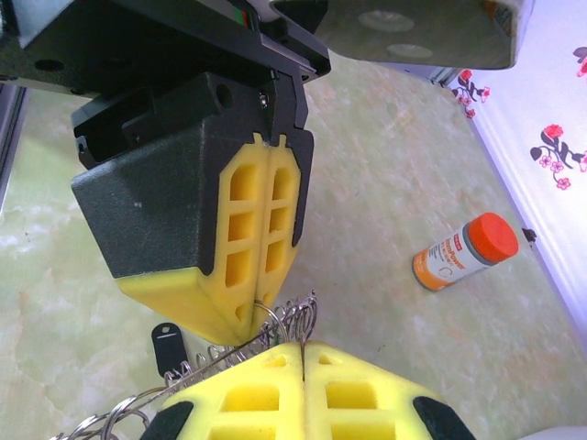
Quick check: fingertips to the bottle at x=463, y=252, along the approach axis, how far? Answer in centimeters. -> About 26.0 centimeters.
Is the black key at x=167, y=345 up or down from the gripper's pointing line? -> It's down in the gripper's frame.
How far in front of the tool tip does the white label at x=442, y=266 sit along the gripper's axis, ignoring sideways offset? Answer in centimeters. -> About 27.4 centimeters, forward only.
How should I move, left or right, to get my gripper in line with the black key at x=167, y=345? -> Looks like left.
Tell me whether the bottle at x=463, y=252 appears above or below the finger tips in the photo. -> In the photo, the bottle at x=463, y=252 is above the finger tips.
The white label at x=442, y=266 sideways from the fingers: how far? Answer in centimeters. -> Roughly 16.3 centimeters to the right.
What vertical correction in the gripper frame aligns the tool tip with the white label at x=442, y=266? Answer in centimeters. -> Move the gripper 14.3 centimeters down.
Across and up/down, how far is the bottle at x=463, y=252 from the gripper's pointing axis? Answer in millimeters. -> Shift 176 millimeters to the right and 117 millimeters down.
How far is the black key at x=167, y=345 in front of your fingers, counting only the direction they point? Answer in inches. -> Still 5.5 inches.
